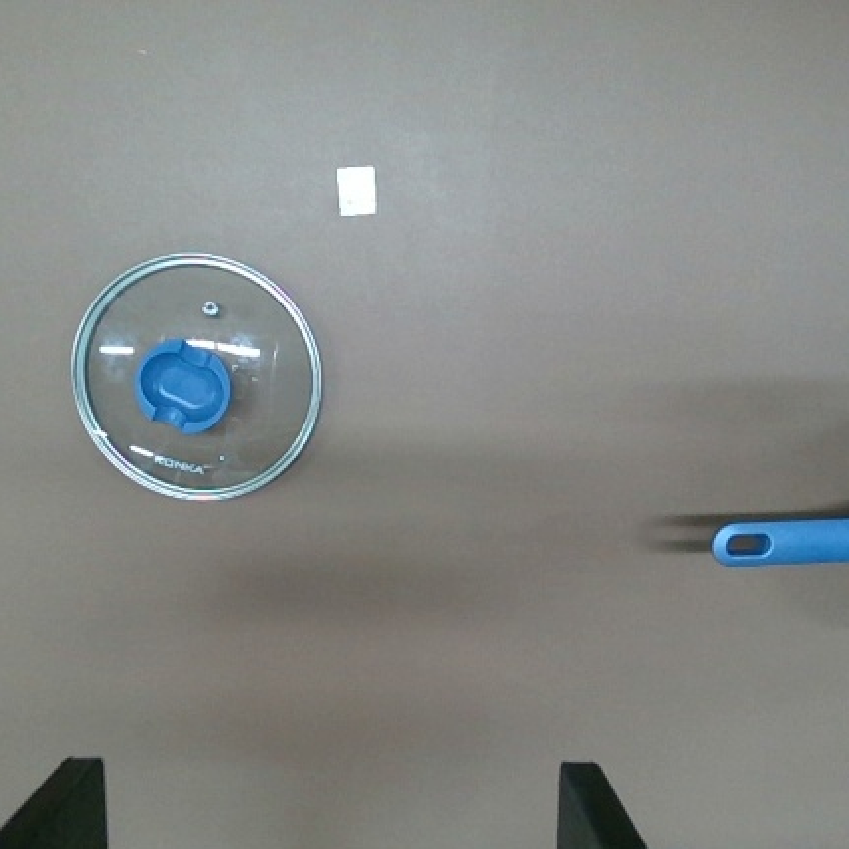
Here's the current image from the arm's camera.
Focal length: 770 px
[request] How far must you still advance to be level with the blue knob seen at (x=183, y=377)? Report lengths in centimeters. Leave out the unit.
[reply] 33.8
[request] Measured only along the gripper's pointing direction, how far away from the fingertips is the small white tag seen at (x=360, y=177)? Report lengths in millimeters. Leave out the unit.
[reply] 367
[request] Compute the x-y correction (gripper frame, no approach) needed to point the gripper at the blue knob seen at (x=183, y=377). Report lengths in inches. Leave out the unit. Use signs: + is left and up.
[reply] 4.7, 4.0
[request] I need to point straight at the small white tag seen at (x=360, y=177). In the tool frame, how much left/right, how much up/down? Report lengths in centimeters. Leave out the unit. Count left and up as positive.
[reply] 0.7, 23.5
